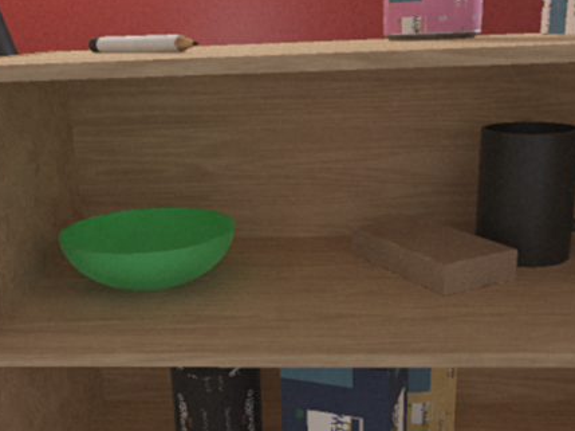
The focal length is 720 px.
How far is it from the bowl at 146,238 over to the spot at pixel 402,163 (centimeters)? Just the number. -> 21.4
How far is the pen at 142,43 from me, looking through this camera (centimeters)? Just the number. -> 45.7
What depth would a depth sensor at the camera report for the bowl at 146,238 (centimeters)? Just the number. -> 56.3
Please give distance of the spot at pixel 249,211 from the pen at 142,43. I need it in centimeters. Just the number. -> 19.4
depth of the spot at pixel 442,387
I need it in centimeters. Just the number. -> 53.5
the spot at pixel 87,110 further than 36cm from cam
(yes/no) -> yes
